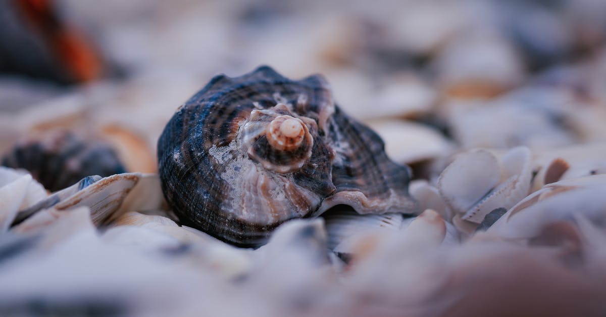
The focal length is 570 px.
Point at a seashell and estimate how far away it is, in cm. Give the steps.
Pixel: (272, 157)
Edges: (159, 151), (406, 168)
Apparent size = sqrt((406 - 159)**2 + (168 - 151)**2) = 248 px
Physical size ~ 5.3 cm
Distance from the camera = focal length * physical size / apparent size = 570 * 5.3 / 248 = 12.2 cm
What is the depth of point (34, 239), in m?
0.097
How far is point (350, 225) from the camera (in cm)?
12.6
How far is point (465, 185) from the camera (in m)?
0.132
